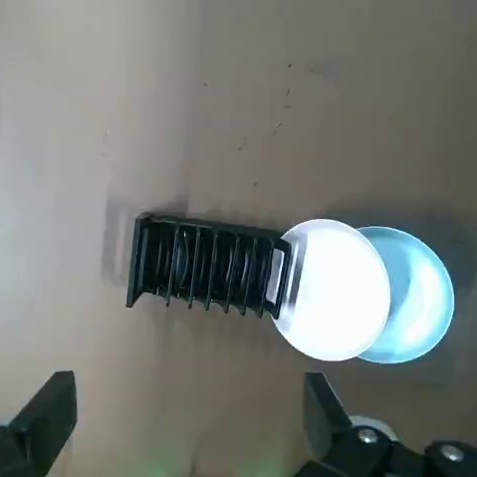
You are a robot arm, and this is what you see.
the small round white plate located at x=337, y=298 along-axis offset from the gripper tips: 36.8 centimetres.
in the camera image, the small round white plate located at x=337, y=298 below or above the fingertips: Above.
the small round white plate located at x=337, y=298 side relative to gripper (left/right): Right.
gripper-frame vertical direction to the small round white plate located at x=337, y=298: Down.
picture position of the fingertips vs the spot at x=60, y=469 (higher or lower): Higher.
